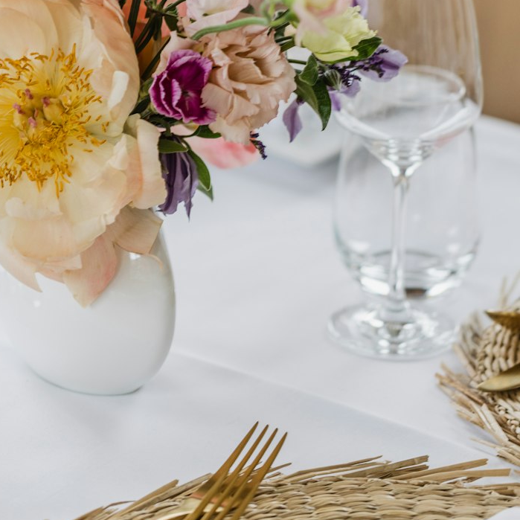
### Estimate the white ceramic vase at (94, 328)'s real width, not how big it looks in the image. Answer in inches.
Approximately 3.3 in

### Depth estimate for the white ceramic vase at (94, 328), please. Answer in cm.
Approximately 100.3 cm

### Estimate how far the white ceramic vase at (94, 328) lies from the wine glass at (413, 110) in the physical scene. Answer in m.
Approximately 0.206 m

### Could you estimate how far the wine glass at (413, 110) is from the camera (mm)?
Approximately 1077 mm

